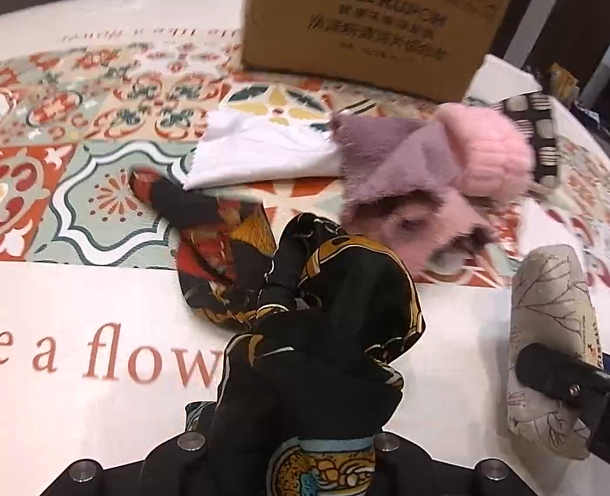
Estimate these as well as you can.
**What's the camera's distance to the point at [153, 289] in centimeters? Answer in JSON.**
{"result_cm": 15.3}

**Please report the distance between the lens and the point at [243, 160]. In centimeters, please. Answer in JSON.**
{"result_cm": 21.1}

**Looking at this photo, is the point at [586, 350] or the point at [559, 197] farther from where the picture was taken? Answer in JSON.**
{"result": "point at [559, 197]"}

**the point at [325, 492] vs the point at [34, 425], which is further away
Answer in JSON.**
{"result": "point at [34, 425]"}

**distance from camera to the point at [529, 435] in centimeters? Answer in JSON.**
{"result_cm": 12.1}

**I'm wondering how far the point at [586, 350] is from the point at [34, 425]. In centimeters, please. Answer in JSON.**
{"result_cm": 23.8}

